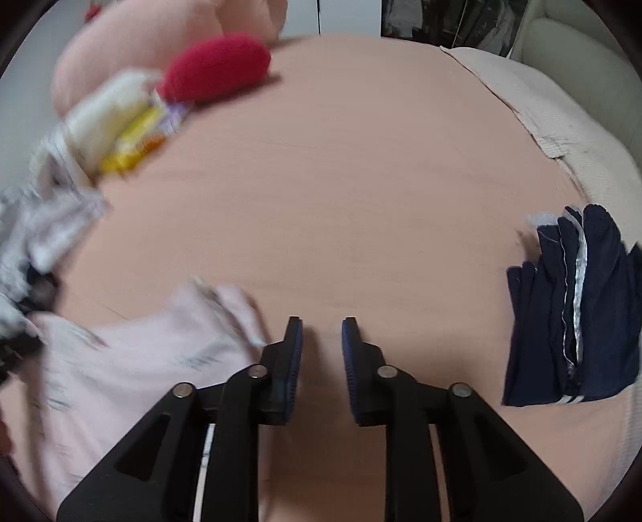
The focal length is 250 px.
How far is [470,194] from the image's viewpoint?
17.6 cm

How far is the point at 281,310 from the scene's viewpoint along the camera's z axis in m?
0.133

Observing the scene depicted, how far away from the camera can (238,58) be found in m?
0.226

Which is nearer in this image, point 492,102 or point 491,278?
point 491,278

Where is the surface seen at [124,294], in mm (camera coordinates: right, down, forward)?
(-141, 22, 137)

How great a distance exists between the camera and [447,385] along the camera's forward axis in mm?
110

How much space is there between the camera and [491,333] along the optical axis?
0.400 ft

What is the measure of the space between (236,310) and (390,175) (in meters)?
0.151

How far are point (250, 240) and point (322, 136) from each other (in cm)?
12.7

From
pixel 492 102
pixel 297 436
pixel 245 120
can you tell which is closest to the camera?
pixel 297 436

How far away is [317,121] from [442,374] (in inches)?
9.72

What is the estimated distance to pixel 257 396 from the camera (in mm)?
70

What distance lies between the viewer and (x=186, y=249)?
154 millimetres

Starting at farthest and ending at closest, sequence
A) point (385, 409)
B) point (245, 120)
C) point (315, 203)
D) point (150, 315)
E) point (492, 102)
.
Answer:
point (492, 102), point (245, 120), point (315, 203), point (150, 315), point (385, 409)

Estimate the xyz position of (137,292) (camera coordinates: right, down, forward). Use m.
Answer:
(-0.128, 0.019, 0.138)

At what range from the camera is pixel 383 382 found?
7.3 cm

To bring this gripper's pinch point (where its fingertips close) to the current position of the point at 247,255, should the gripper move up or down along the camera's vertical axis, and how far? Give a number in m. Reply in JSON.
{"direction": "up", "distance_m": 0.042}

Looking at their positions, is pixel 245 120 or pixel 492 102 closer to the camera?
pixel 245 120

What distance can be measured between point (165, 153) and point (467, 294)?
1.012 ft

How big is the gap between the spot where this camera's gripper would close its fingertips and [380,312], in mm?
34

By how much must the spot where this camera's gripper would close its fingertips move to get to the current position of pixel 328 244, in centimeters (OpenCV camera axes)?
(0.4, -4.9, 2.4)

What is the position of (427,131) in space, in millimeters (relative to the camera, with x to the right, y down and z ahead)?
(116, -144, 222)

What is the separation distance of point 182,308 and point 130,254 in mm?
80

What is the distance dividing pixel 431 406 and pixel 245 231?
145 mm

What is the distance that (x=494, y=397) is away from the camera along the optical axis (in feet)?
0.337

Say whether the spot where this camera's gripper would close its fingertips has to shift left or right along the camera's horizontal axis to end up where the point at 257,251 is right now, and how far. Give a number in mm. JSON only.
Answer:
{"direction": "left", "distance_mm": 40}
